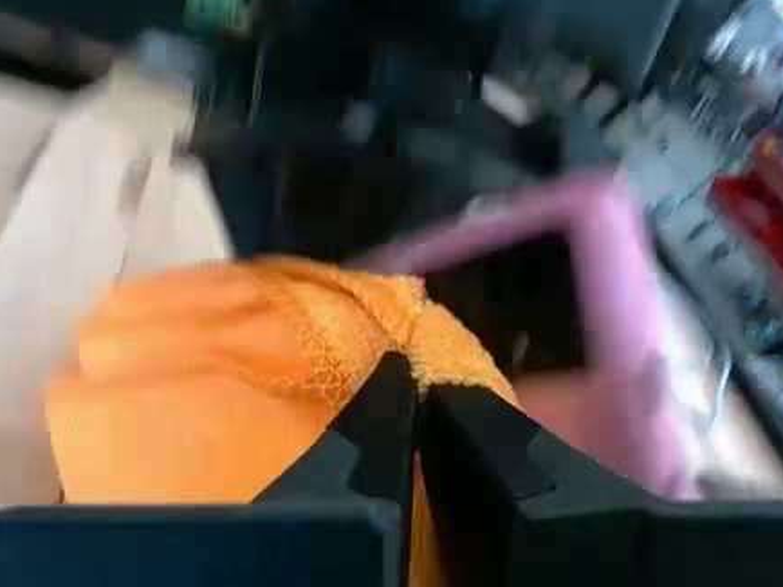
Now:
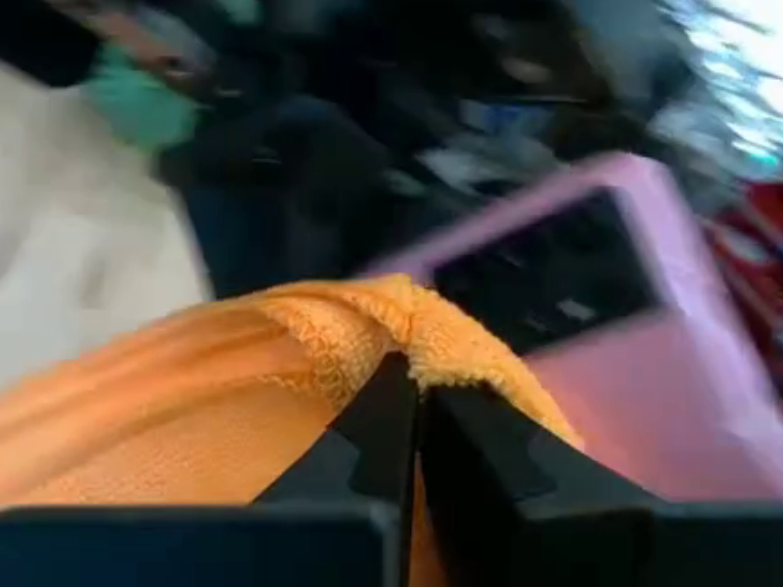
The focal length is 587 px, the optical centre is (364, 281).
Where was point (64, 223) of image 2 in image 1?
[93, 129]
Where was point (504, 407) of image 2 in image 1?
on the gripper
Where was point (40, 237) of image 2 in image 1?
[68, 144]
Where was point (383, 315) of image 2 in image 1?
moved
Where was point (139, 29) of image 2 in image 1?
out of view
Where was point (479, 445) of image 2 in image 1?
on the gripper
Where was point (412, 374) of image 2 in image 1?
on the gripper
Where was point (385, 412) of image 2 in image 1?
on the gripper
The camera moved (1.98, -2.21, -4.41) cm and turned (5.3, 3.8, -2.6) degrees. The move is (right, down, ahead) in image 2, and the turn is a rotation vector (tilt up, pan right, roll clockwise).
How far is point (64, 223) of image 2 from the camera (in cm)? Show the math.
Same point in image 1: (93, 129)
Lens distortion: small
Corrected for the turn = (93, 129) rotated by (-5.3, -3.8, 2.6) degrees = (57, 169)
Parallax in y = 169 − 223 = -54 px
Pixels from centre = 169 − 281 = -112 px
Depth = (focal length × move down − pixels from centre × move ahead) / parallax = (587 × (-2.21) − (-112) × (-4.41)) / (-54) = (-1297.27 − 493.92) / (-54) = -1791.19 / (-54) = 33.2 cm
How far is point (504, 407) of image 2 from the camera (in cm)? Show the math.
Same point in image 1: it moves with the camera, so can't triangulate
Depth ≈ 8.1 cm
